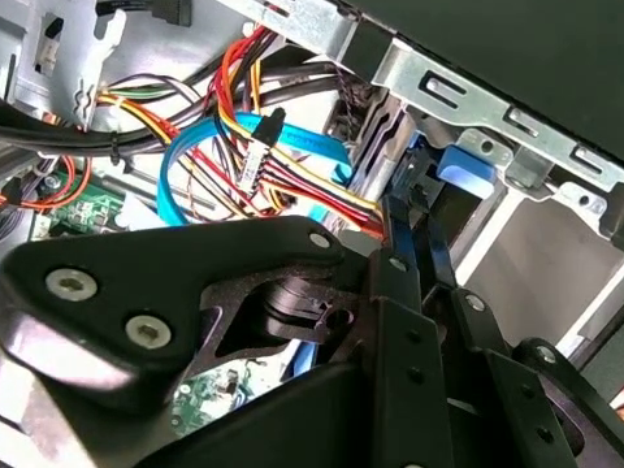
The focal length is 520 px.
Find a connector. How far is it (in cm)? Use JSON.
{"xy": [173, 9], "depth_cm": 26.3}
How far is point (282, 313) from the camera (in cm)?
11.2
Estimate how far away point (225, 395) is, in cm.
37.0
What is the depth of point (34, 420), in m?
0.071
